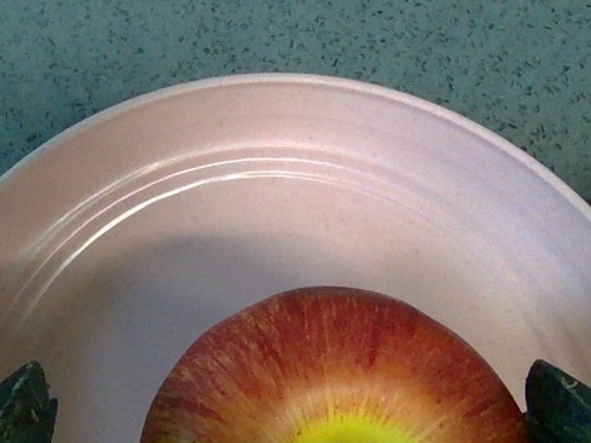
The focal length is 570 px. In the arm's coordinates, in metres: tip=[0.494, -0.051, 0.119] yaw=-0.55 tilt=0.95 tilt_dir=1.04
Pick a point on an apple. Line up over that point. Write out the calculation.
Apple: at (331, 440)
Spot straight below the gripper: (274, 370)
Error right in the image ≈ 0.007 m
Error up in the image ≈ -0.013 m
Image right, in the arm's axes = (cos(yaw), sin(yaw)) = (cos(-0.55), sin(-0.55)) = (0.853, -0.523)
Image up, in the arm's axes = (-sin(yaw), cos(yaw)) = (0.523, 0.853)
Move = error right * image right + error up * image up = 0.007 * (0.853, -0.523) + (-0.013) * (0.523, 0.853) = (-0.001, -0.015) m
New position = tip + move = (0.494, -0.051) + (-0.001, -0.015) = (0.493, -0.066) m
Distance to move = sqrt((-0.001)^2 + (-0.015)^2) = 0.015 m
Lined up before the move (within 0.02 m)? 0.015 < 0.02, so yes
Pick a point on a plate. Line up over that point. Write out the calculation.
Plate: at (201, 198)
Spot straight below the gripper: (274, 370)
Error right in the image ≈ -0.018 m
Error up in the image ≈ 0.063 m
Image right, in the arm's axes = (cos(yaw), sin(yaw)) = (cos(-0.55), sin(-0.55)) = (0.853, -0.523)
Image up, in the arm's axes = (-sin(yaw), cos(yaw)) = (0.523, 0.853)
Move = error right * image right + error up * image up = -0.018 * (0.853, -0.523) + 0.063 * (0.523, 0.853) = (0.018, 0.063) m
New position = tip + move = (0.494, -0.051) + (0.018, 0.063) = (0.512, 0.012) m
Distance to move = sqrt(0.018^2 + 0.063^2) = 0.066 m
Lined up before the move (within 0.02 m)? 0.066 >= 0.02, so no
